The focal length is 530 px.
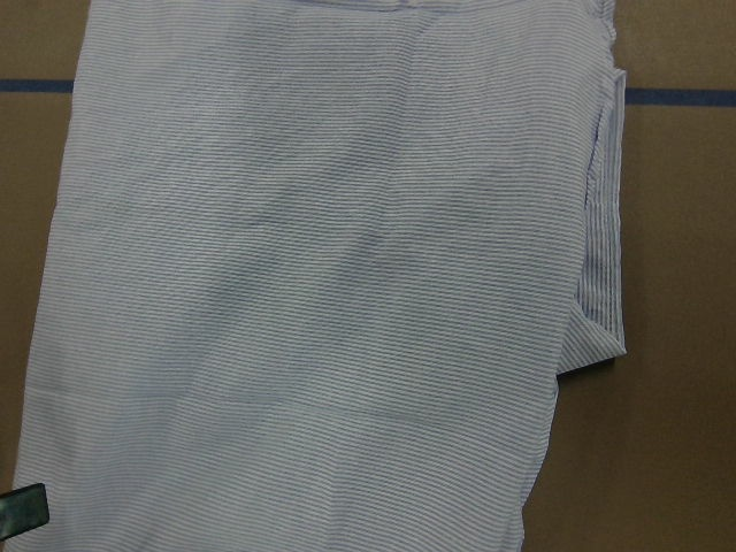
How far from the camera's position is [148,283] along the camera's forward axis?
34.7cm

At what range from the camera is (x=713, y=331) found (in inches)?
11.32

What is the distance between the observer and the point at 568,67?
1.039 feet

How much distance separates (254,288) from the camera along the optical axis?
0.333 metres

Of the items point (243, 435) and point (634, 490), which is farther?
point (243, 435)

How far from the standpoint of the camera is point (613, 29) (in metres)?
0.316

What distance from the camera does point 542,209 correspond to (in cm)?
29.6

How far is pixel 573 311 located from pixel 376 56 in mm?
200

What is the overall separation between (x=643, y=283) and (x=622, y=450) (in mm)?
92

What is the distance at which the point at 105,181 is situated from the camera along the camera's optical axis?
0.369 metres

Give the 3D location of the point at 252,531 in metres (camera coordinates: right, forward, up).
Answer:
(-0.067, 0.303, -0.147)

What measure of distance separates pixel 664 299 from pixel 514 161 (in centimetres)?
11.3

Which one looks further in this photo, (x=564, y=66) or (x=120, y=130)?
(x=120, y=130)

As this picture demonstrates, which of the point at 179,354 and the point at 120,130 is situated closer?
the point at 179,354

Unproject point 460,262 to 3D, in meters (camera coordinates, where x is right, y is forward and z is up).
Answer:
(0.052, 0.301, 0.007)

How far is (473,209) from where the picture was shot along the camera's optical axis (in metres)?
0.304

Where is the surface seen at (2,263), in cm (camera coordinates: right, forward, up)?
(-26.4, 38.1, 0.7)

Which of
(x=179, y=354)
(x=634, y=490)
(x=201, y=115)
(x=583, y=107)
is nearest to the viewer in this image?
(x=634, y=490)

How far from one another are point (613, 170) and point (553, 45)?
3.35 inches

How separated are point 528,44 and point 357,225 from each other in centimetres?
15.3

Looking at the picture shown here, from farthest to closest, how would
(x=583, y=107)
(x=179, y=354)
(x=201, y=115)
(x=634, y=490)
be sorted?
(x=201, y=115), (x=179, y=354), (x=583, y=107), (x=634, y=490)

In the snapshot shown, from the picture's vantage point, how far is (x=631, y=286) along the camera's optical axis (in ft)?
0.978

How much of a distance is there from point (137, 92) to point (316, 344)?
8.74 inches
